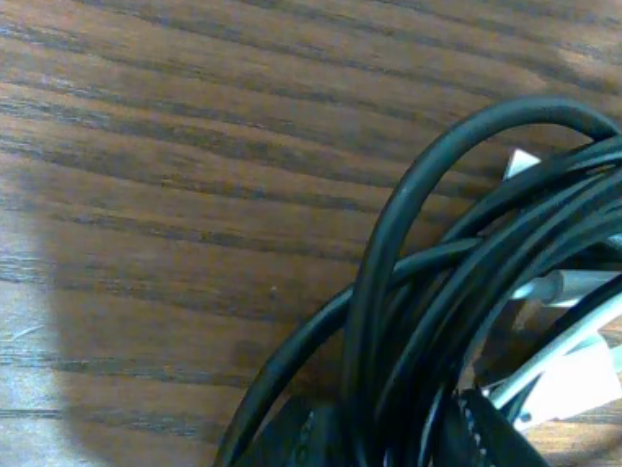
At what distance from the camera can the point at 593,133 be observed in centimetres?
9.5

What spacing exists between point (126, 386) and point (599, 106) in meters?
0.102

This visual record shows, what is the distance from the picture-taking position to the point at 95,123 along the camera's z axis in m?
0.085

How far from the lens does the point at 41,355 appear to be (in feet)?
0.290

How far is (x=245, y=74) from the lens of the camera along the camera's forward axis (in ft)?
0.287

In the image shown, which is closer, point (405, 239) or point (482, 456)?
point (482, 456)

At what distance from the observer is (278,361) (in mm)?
92

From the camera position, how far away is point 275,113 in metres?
0.089

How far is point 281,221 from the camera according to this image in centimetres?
9.2

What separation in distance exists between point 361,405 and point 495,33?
0.070 metres

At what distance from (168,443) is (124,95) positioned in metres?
0.058

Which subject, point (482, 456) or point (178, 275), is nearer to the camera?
point (482, 456)

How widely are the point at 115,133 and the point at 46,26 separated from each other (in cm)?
1.7

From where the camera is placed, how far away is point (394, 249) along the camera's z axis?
3.42 inches

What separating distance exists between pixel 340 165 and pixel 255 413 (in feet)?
0.147

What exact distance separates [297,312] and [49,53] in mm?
56

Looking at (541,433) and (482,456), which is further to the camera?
(541,433)

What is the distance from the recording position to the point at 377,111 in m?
0.092

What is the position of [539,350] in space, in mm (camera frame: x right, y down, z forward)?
(41, 21, 91)

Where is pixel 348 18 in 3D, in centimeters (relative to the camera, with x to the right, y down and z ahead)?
(0.7, -3.6, 8.9)

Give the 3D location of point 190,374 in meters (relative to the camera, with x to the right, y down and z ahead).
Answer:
(-0.020, 0.024, 0.093)
